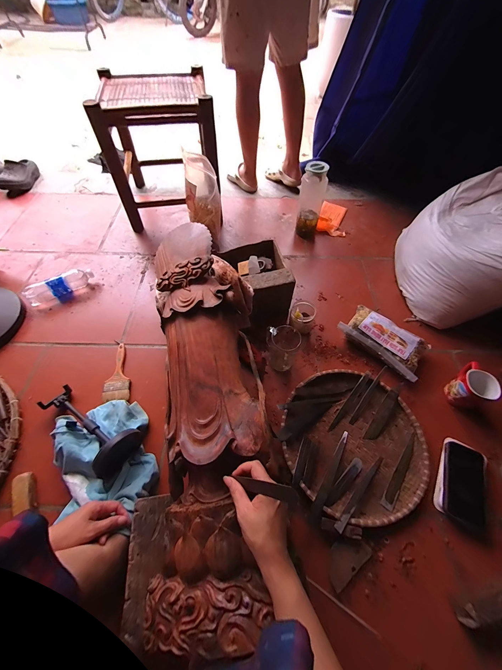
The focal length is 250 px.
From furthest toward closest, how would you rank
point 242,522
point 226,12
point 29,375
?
point 226,12, point 29,375, point 242,522

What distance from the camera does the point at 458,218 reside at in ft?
2.52

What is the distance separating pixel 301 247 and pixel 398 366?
0.59 meters

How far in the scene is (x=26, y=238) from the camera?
0.99m

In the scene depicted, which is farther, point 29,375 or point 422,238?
point 422,238

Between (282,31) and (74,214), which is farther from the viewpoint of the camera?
(74,214)

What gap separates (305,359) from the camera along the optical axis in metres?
0.73

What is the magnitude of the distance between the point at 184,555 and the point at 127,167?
131.6cm

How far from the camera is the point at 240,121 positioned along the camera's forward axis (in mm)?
984

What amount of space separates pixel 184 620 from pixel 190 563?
0.06 m

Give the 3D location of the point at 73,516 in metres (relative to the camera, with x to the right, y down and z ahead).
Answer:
(-0.303, 0.311, 0.419)

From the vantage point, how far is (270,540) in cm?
31.1

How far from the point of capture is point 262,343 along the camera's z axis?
76.2 cm

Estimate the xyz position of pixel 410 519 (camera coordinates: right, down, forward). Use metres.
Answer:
(0.334, 0.386, 0.520)

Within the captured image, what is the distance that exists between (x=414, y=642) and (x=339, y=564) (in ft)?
0.49

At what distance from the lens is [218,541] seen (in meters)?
0.35

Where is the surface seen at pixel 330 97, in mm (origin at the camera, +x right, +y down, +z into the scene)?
(345, -1018, 1091)

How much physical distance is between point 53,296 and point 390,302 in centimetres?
112.6

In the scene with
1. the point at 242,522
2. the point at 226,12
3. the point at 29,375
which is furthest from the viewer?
the point at 226,12

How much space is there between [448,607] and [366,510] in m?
0.18

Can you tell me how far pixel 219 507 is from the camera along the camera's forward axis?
0.37 metres

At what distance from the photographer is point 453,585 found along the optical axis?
468 millimetres
